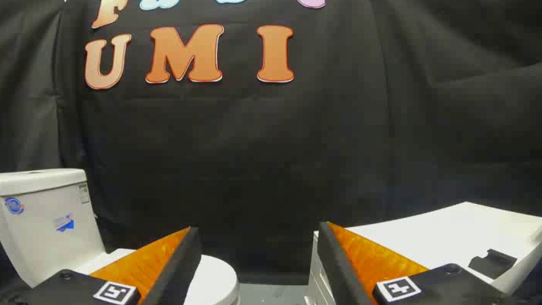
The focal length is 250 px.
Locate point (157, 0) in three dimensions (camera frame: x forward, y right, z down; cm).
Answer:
(104.5, -63.4, -95.9)

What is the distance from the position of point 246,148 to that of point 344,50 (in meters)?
0.713

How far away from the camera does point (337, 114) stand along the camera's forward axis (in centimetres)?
110.2

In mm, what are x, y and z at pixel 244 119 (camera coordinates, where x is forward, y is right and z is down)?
(1095, -118, -168)

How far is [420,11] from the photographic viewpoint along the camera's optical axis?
88.2 cm

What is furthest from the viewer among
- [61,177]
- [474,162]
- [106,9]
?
[106,9]

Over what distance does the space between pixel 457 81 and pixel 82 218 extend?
1479 millimetres

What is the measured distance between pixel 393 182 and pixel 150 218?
3.987 ft

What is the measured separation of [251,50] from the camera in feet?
3.531

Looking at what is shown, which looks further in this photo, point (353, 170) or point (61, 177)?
point (353, 170)

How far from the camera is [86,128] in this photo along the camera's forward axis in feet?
3.573

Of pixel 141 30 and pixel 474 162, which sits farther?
pixel 141 30

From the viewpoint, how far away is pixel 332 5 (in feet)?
3.518

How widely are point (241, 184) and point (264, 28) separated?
2.790 feet

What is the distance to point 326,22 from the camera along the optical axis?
107.7 centimetres

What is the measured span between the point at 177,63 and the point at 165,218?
34.38 inches

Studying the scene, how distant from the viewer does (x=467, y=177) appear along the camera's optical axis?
809 mm

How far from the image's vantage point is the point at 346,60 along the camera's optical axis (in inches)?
42.86

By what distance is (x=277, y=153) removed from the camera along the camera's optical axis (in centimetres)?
110.4

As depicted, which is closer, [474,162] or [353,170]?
[474,162]

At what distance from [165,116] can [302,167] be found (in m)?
0.684

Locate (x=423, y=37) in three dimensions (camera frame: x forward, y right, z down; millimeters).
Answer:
(906, 733, -595)

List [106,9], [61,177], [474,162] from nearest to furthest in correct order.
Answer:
1. [61,177]
2. [474,162]
3. [106,9]
